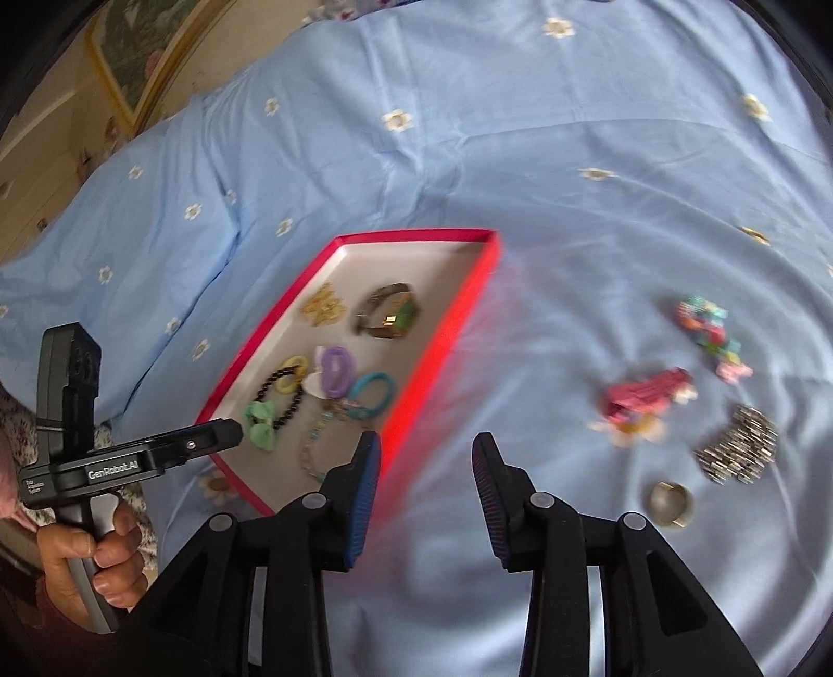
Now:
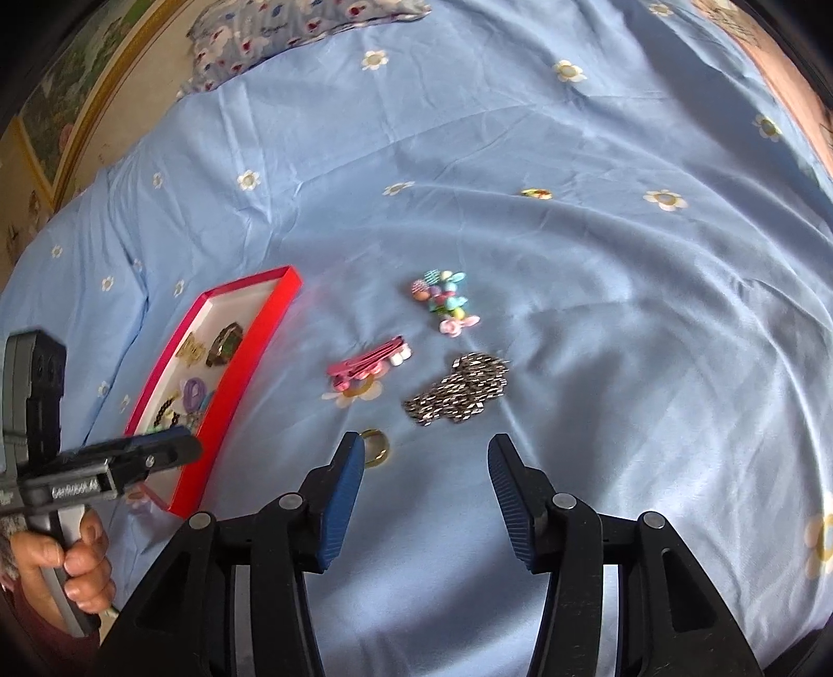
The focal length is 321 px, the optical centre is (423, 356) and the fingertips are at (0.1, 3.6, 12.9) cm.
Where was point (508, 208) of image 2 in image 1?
[744, 246]
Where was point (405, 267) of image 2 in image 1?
[655, 279]
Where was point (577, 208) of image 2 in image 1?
[797, 268]
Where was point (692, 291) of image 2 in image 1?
out of view
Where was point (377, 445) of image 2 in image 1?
[676, 502]
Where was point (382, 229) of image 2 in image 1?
[614, 221]
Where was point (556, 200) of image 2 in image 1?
[777, 251]
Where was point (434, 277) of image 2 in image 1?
[700, 305]
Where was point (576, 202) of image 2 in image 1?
[786, 258]
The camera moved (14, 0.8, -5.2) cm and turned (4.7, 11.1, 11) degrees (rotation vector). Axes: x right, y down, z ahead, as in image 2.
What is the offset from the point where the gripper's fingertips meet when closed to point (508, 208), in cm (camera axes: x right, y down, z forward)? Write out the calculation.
In image 1: (744, 246)
Lens distortion: too large to triangulate
Depth by eye ≈ 26.2 cm
Right of the camera ≈ 7.8 cm
Down from the camera ≈ -13.5 cm
Offset = (right, down, depth) − fingertips = (7.8, -13.5, 26.2) − (0.1, 3.6, 12.9) = (7.7, -17.1, 13.3) cm
If I closed now, would that point be between the fingertips? no
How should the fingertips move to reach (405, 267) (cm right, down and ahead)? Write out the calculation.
In image 1: (655, 279)
Lens distortion: too large to triangulate
Depth by eye ≈ 27.8 cm
Right of the camera ≈ -1.6 cm
Down from the camera ≈ -7.9 cm
Offset = (right, down, depth) − fingertips = (-1.6, -7.9, 27.8) − (0.1, 3.6, 12.9) = (-1.7, -11.5, 14.9) cm
If I closed now, would that point be between the fingertips? no
